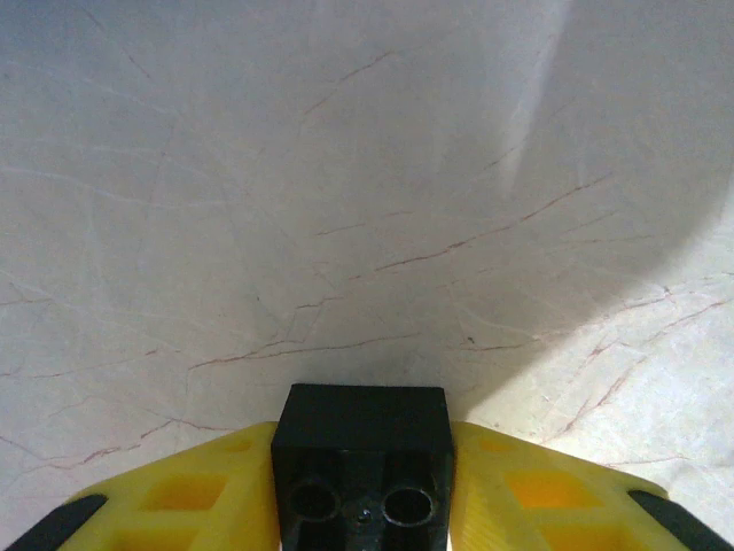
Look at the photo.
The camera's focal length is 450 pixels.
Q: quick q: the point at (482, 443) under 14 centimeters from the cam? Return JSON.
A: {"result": true}
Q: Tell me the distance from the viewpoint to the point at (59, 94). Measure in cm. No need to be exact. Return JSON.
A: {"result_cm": 8}
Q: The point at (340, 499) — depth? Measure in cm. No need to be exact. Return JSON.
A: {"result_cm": 8}
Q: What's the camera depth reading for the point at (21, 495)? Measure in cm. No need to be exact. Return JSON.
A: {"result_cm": 11}
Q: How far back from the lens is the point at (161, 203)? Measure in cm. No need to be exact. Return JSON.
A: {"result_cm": 8}
